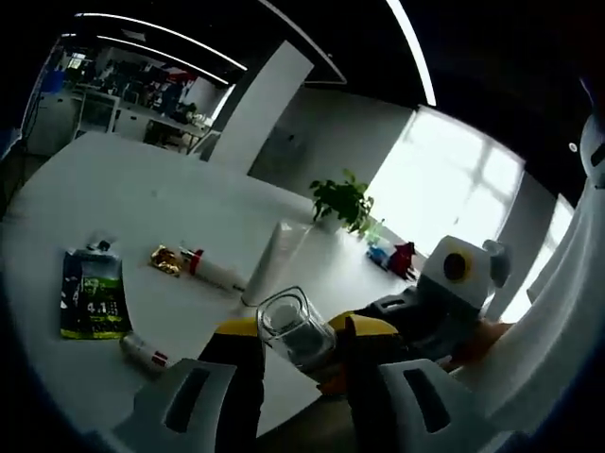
Prompt: The potted plant at column 345, row 201 or the white tabletop at column 142, row 203, which one's closer?
Response: white tabletop

Prompt: Seen from the camera, which is farther off, pixel column 300, row 210 or pixel column 325, row 267?
Response: pixel column 300, row 210

Prompt: For this image, is pixel column 248, row 208 less than 1.9 m away from the camera?
Response: Yes.

Prompt: For pixel column 395, row 159 and pixel column 339, row 180, which is farther from the camera?
Response: pixel column 339, row 180

Prompt: Pixel column 392, row 224 and pixel column 312, row 176: how much farther off is the second one? In m, please.
Response: 0.70

